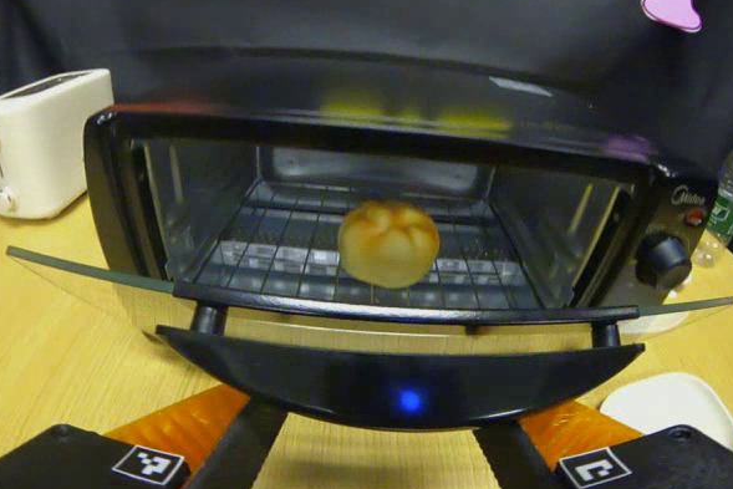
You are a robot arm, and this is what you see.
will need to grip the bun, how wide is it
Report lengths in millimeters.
Approx. 63 millimeters

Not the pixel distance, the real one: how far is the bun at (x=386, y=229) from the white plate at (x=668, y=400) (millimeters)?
Approx. 261 millimeters

